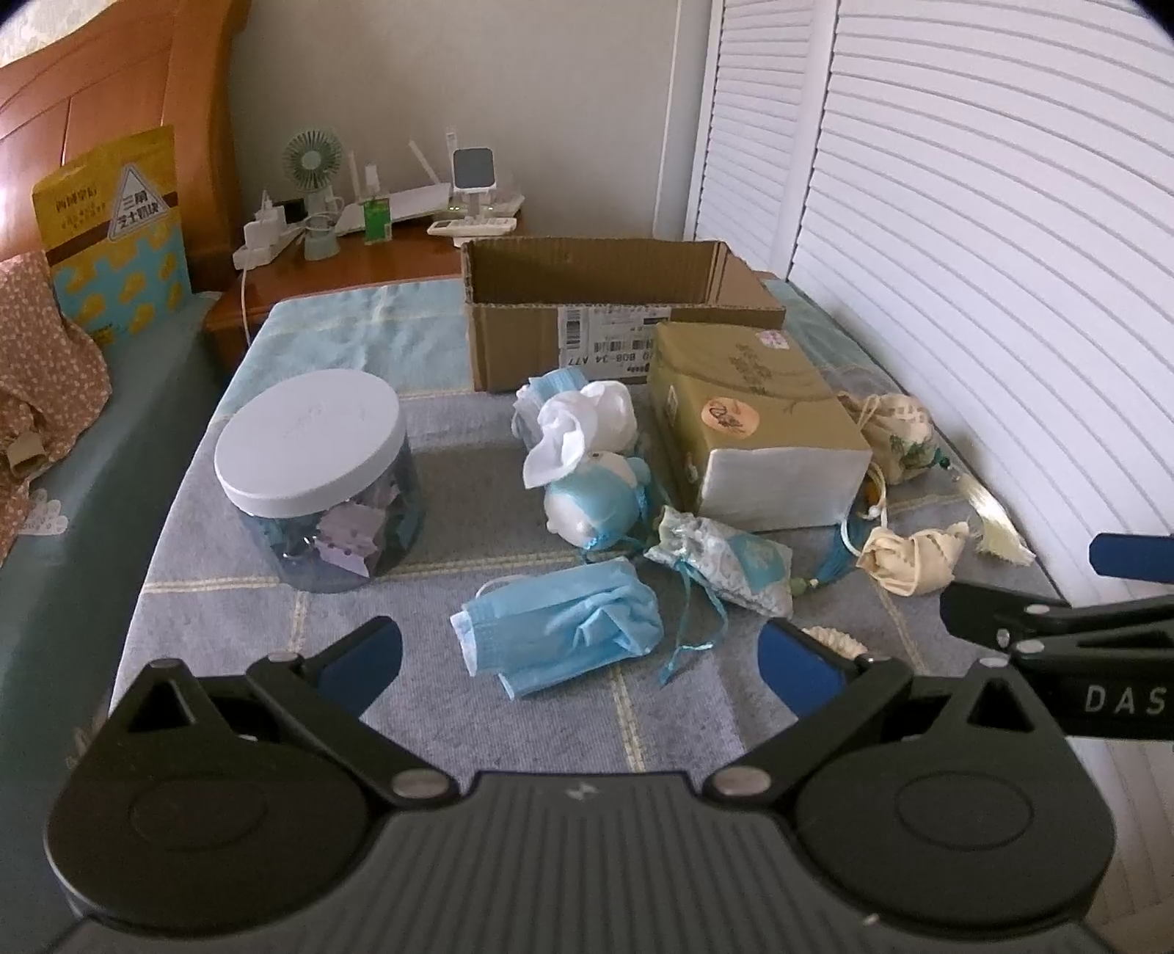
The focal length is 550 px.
Whats the length of the blue face mask
(Unit: centimetres) 8.2 centimeters
For a 2 centimeters opening, is the blue face mask narrow enough? Yes or no? no
Looking at this photo, is the patterned drawstring pouch or the open cardboard box farther from where the picture was taken? the open cardboard box
Of the two, the tissue pack and the blue face mask, which is closest to the camera? the blue face mask
Say which is more distant from the camera: the white tissue wad or the nightstand. the nightstand
